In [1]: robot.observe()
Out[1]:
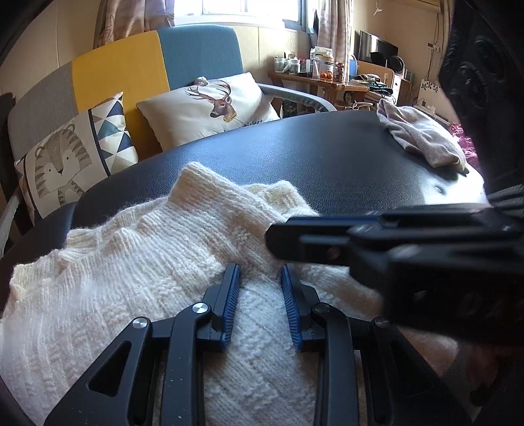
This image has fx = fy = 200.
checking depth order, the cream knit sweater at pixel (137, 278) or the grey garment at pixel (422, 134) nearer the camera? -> the cream knit sweater
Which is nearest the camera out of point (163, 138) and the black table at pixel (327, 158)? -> the black table at pixel (327, 158)
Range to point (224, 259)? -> ~12.8 centimetres
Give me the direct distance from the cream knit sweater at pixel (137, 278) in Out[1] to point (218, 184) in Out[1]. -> ~9.5 centimetres
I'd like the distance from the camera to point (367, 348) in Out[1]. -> ~6.0 centimetres
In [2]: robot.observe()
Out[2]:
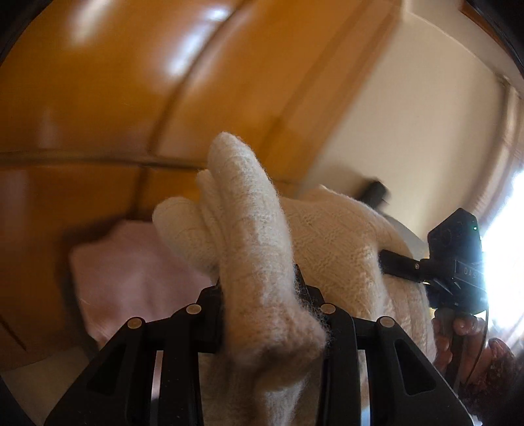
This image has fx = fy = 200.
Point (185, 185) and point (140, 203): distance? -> ~12.7 centimetres
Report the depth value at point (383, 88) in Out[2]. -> ~97.2 centimetres
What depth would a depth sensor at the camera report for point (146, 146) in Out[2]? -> ~31.2 centimetres
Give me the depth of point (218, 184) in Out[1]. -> ~15.8 centimetres
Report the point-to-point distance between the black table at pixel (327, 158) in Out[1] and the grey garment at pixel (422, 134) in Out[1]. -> ~28.1 centimetres
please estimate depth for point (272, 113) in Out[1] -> ~77.1 centimetres
